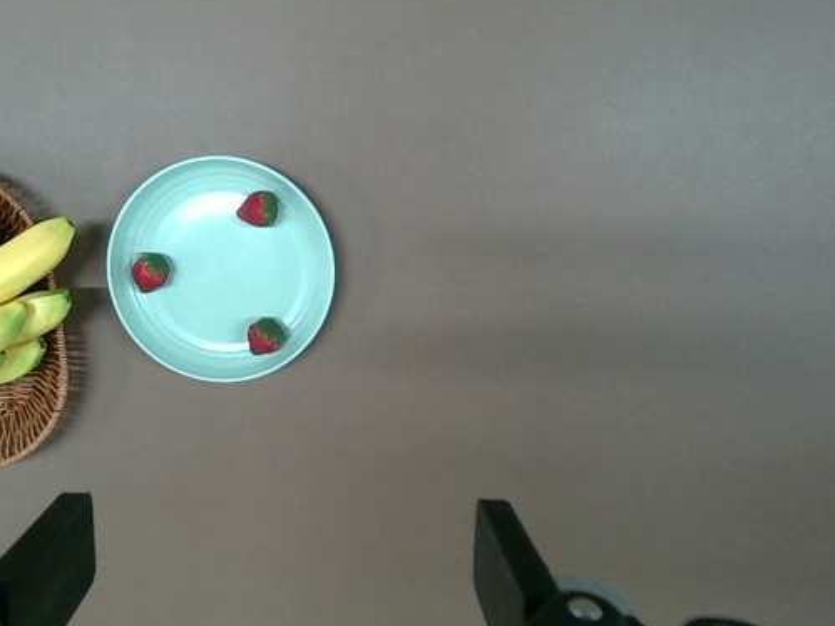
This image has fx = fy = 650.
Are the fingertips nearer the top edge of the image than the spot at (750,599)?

Yes.

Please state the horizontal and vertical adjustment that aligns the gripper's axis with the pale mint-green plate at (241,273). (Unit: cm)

It's 6.6cm to the left and 4.0cm up in the gripper's frame.

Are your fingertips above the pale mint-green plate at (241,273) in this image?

No.

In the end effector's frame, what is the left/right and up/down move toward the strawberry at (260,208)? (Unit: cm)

To center the strawberry at (260,208) on the tool axis, the gripper moves 4.6cm to the left and 9.7cm up.

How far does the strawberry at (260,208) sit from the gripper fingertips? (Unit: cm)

Estimated at 40.3cm.

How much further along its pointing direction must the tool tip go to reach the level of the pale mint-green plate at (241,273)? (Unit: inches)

Close to 16.7in.

